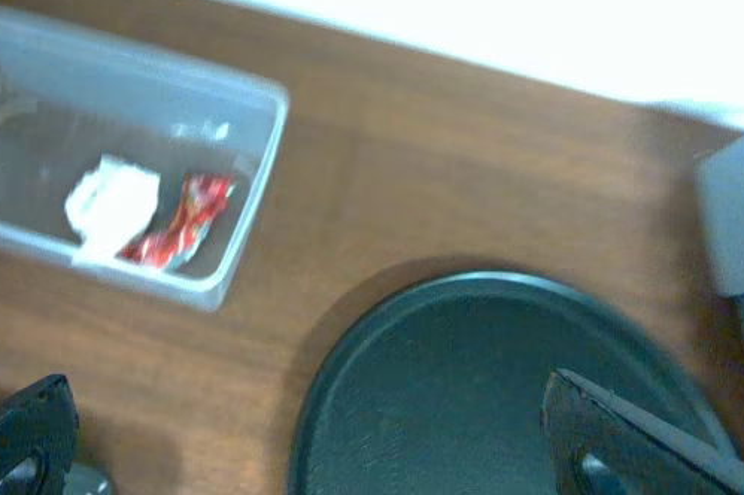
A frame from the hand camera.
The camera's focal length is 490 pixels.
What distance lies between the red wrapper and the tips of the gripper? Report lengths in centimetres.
32.8

